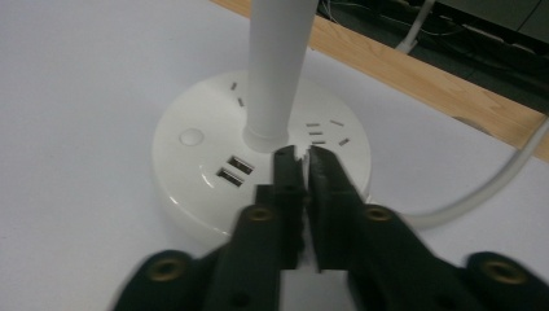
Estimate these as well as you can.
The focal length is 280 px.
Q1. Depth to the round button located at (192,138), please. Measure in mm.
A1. That's 144 mm.

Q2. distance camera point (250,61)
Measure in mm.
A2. Estimated at 109 mm.

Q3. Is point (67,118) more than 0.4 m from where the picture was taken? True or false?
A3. false

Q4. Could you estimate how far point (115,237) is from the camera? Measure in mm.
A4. Close to 139 mm.

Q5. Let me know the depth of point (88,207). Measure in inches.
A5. Around 5.7 in.

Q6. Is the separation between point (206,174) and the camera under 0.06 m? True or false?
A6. false

